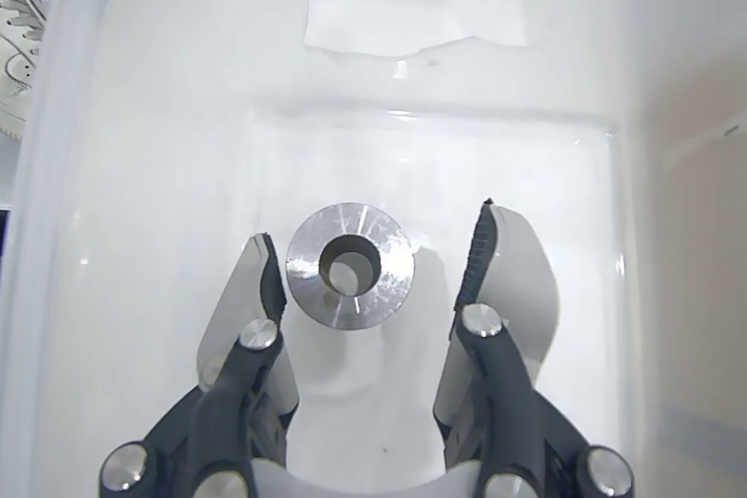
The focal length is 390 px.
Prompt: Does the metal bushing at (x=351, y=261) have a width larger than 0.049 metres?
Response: No

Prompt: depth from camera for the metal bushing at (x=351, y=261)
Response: About 0.120 metres

